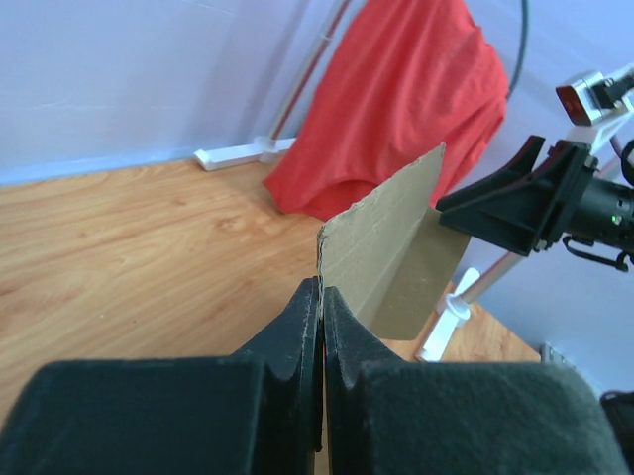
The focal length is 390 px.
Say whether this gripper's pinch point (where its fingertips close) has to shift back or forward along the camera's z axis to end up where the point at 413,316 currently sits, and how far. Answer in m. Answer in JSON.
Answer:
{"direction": "forward", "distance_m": 0.231}

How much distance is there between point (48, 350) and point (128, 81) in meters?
0.340

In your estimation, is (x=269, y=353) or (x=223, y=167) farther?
(x=223, y=167)

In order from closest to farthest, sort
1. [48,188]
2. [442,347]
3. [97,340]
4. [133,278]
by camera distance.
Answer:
[97,340], [133,278], [48,188], [442,347]

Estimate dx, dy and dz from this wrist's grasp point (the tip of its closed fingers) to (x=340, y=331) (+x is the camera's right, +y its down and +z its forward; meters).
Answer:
(0.005, 0.004, -0.054)

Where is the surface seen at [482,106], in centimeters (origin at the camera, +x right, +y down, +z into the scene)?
(25.8, -21.8, 62.1)

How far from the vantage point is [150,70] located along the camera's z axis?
0.506 meters

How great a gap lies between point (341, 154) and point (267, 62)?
9.34 inches

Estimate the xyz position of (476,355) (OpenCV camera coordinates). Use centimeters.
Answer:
(26.4, 19.7, 65.9)

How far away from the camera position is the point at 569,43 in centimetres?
65.2

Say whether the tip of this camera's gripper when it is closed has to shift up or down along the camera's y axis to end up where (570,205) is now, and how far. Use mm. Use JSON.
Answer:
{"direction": "up", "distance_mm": 49}

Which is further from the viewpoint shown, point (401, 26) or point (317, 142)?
point (317, 142)

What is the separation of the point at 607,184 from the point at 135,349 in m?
0.459

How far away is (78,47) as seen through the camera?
1.364 feet

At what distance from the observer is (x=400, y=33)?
505 millimetres

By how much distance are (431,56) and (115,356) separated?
54.2 centimetres

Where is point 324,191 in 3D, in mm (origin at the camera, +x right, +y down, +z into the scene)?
(2, -86, 674)

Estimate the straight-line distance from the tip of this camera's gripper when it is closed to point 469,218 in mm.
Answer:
239

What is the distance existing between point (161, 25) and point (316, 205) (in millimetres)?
357

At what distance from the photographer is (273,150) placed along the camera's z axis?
2.541ft

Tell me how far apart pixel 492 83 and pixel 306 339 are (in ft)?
2.128

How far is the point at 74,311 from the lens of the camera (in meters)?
0.370

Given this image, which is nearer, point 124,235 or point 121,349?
point 121,349

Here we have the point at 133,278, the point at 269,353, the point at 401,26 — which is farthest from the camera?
the point at 401,26

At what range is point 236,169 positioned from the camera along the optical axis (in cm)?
71.1

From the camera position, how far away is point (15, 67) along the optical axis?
0.382 meters

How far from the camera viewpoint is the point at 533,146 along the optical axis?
375 mm
